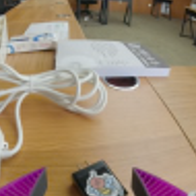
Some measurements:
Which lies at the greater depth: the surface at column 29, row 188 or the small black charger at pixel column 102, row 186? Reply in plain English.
Out of the surface at column 29, row 188 and the small black charger at pixel column 102, row 186, the one further from the camera is the small black charger at pixel column 102, row 186.
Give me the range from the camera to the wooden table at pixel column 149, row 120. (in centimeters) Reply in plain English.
From the lens, the wooden table at pixel column 149, row 120 is about 31.2 centimeters away.
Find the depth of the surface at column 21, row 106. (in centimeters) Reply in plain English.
In camera coordinates, the surface at column 21, row 106 has a depth of 31.6 centimeters.
